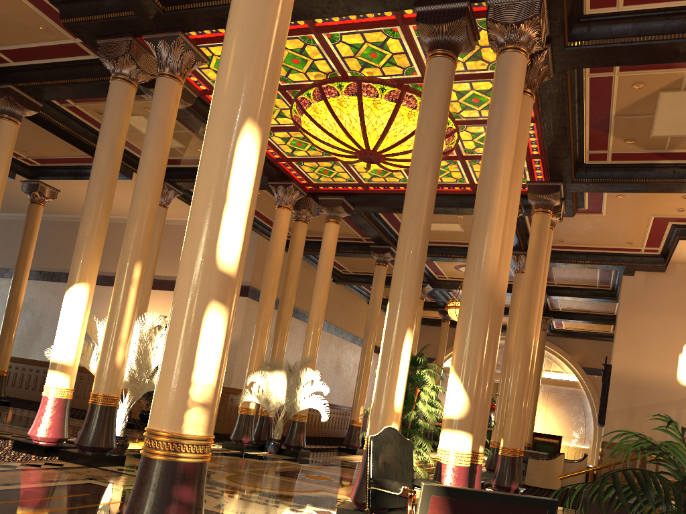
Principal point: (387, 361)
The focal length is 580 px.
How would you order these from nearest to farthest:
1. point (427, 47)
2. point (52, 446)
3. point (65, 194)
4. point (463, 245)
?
point (427, 47), point (52, 446), point (463, 245), point (65, 194)

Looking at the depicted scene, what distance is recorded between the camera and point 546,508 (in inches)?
102

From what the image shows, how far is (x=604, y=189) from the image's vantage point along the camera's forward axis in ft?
35.5

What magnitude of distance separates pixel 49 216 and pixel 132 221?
15.0m

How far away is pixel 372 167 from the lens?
10.9 m

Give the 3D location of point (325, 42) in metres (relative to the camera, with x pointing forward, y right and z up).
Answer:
(8.10, -0.95, 4.43)

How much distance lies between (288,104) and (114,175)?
3.25 meters

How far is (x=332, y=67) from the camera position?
870cm

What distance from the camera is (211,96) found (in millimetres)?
10072

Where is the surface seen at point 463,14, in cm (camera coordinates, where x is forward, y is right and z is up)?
(654, 79, 389)

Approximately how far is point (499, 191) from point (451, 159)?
16.9 feet

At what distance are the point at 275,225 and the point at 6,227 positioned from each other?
541 inches

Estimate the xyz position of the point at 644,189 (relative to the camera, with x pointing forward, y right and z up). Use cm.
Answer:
(1060, 461, 311)

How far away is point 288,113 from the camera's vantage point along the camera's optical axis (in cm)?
1029

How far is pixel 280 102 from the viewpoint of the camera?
32.6 ft

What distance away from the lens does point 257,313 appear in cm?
1262

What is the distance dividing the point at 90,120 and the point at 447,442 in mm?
10518

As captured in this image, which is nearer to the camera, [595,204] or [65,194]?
[595,204]

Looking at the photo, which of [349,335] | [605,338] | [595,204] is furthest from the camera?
[605,338]

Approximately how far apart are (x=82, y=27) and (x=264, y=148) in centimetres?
686

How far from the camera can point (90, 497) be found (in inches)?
218

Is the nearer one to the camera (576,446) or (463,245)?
(463,245)

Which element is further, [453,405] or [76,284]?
[76,284]
